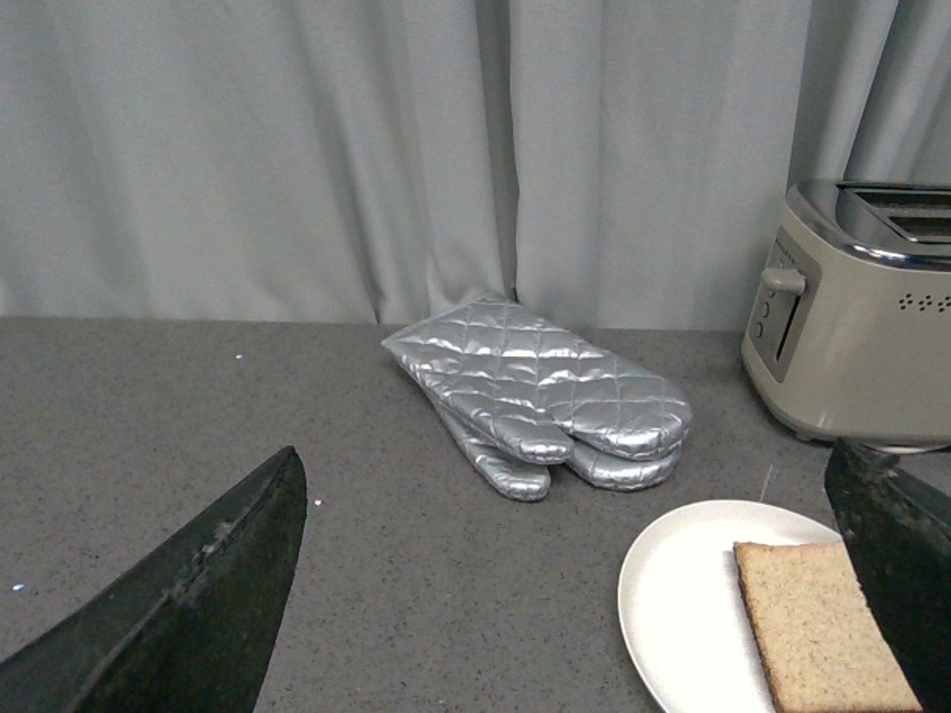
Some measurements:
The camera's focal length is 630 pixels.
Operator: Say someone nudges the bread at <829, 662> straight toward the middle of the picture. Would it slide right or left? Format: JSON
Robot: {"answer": "left"}
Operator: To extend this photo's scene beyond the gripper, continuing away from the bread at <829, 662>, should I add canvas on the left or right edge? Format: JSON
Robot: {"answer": "left"}
